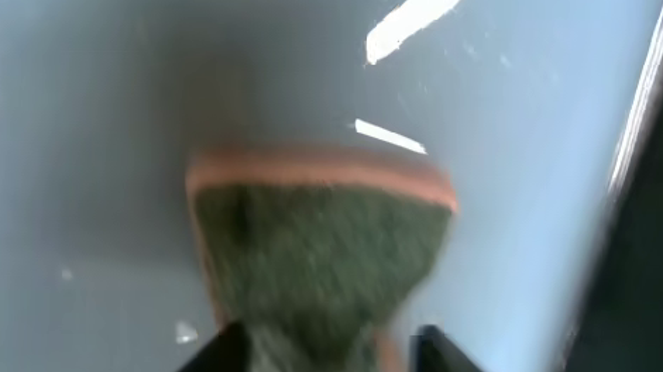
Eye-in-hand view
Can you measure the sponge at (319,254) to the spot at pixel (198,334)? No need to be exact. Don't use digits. Four centimetres
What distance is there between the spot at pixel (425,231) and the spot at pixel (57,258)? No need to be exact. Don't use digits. Nine centimetres
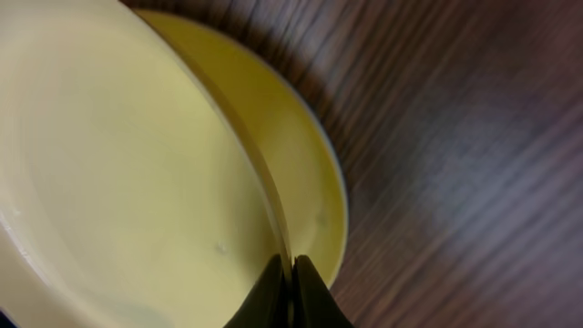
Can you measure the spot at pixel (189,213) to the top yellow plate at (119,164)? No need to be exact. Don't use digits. Three centimetres
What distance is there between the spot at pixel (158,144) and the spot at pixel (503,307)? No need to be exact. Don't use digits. Nineteen centimetres
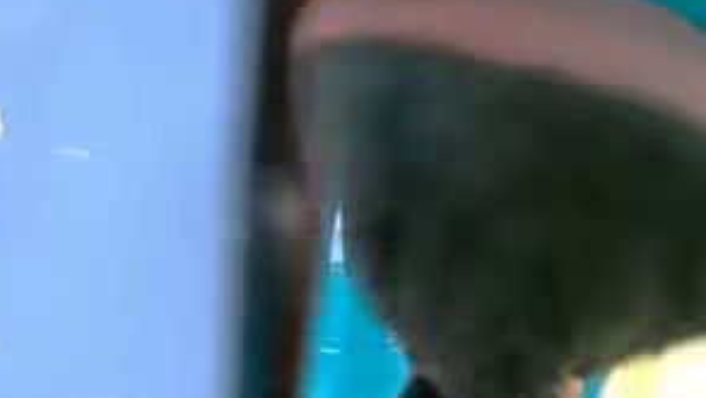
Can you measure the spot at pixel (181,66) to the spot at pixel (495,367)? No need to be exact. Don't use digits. Ten centimetres
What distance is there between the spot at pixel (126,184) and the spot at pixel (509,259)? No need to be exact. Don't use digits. Eleven centimetres
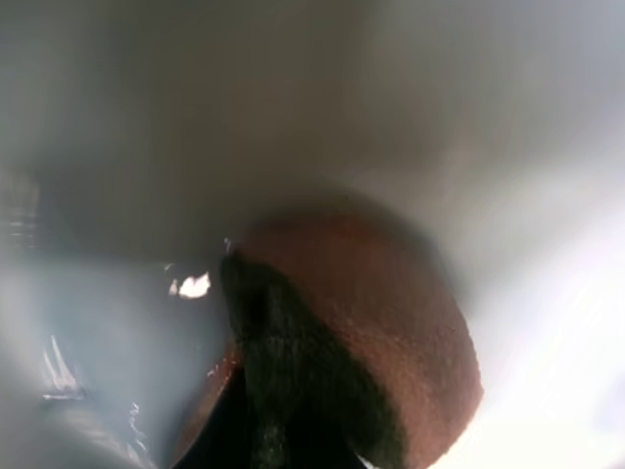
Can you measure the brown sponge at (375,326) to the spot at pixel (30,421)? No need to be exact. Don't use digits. Nine centimetres
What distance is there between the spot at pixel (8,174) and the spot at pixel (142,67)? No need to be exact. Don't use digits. Three centimetres
